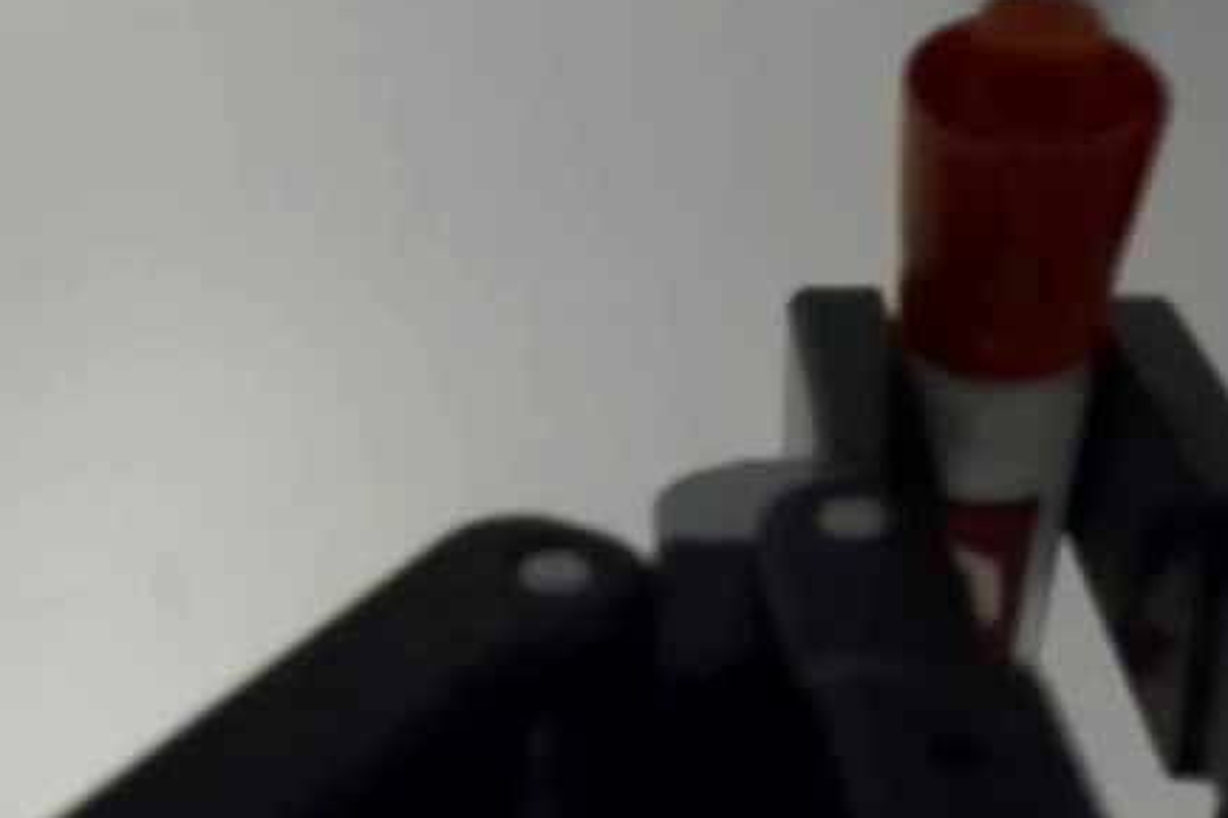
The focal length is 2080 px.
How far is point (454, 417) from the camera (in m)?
0.288
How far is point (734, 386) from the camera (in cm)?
28.9
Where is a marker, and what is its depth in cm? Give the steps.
Position in the image: (1031, 94)
Edges: (897, 289), (1100, 339)
Size in pixels = sqrt((1100 - 897)^2 + (339 - 289)^2) = 209 px
Real size: about 1.6 cm
Distance = focal length * real size / size in pixels = 2080 * 1.6 / 209 = 15.9 cm
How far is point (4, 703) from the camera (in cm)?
29.2
